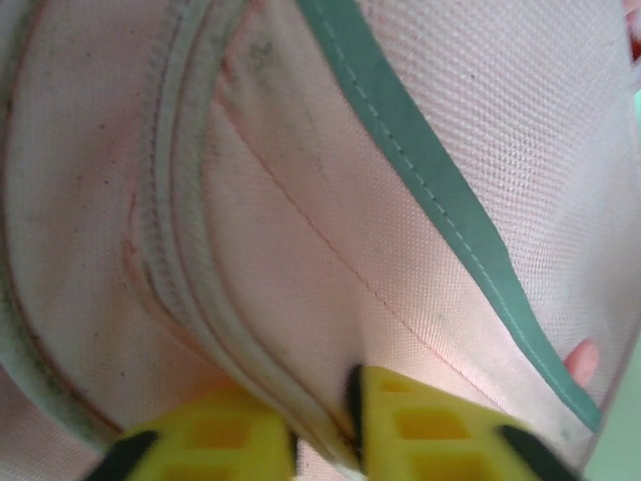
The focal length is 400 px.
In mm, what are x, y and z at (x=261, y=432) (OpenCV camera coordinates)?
(-9, 31, 63)

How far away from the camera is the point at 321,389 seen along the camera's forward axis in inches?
2.99

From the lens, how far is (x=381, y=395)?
0.245ft

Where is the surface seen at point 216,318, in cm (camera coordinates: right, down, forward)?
(-1.8, 1.4, 6.9)

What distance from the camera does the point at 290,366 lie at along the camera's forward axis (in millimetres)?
74

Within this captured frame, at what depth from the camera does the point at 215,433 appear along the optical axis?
0.063 meters

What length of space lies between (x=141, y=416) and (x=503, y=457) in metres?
0.069

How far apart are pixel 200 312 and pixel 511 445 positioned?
0.054 meters

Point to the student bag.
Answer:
(301,252)

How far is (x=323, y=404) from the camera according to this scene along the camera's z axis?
7.4cm

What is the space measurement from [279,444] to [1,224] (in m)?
0.063

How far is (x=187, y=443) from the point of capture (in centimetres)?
6.0

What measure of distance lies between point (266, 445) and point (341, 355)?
0.096 ft

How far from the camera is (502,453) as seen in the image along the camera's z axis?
5.6 centimetres

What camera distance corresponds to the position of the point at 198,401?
0.073m
